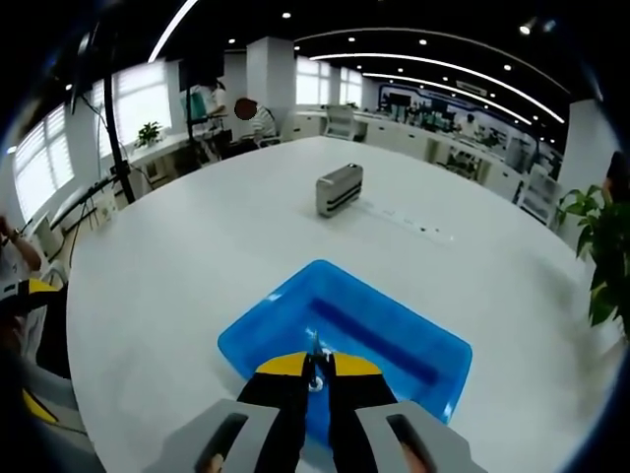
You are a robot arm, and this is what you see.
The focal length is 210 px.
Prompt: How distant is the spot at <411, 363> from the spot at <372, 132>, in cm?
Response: 266.7

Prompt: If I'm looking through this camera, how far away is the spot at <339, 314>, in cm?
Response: 20.1

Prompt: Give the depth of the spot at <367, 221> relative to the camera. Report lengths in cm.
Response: 34.8

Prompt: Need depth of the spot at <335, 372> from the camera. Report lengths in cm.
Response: 7.8

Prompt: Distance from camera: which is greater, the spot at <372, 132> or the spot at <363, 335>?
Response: spot at <372, 132>

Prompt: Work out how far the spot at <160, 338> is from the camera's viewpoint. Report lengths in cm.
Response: 16.7

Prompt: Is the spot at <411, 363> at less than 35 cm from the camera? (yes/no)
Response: yes

